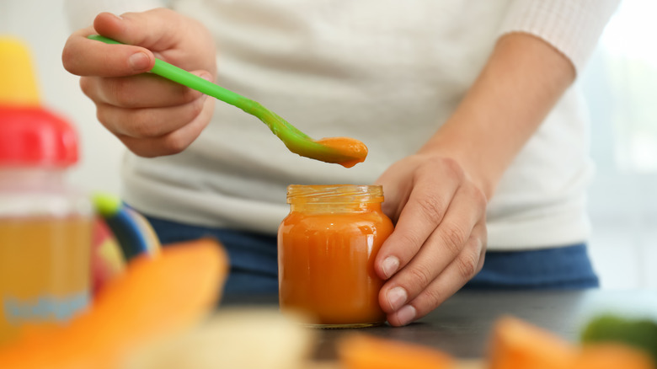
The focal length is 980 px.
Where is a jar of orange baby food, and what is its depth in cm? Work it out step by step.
Location: (332, 254)
Opposite edges: (332, 326), (333, 184)
Span in pixels = sqrt((333 - 332)**2 + (326 - 184)**2) = 142 px
Actual span ~ 6.6 cm
Depth = focal length * actual span / span in pixels = 980 * 6.6 / 142 = 45.5 cm
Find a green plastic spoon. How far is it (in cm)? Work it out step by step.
Location: (270, 118)
Opposite edges: (91, 34), (361, 161)
Span in pixels = sqrt((361 - 91)**2 + (161 - 34)**2) = 298 px
Actual span ~ 14.8 cm
Depth = focal length * actual span / span in pixels = 980 * 14.8 / 298 = 48.7 cm
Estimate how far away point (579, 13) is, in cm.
59.3
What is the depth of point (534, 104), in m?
0.59
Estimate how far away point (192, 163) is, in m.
0.64
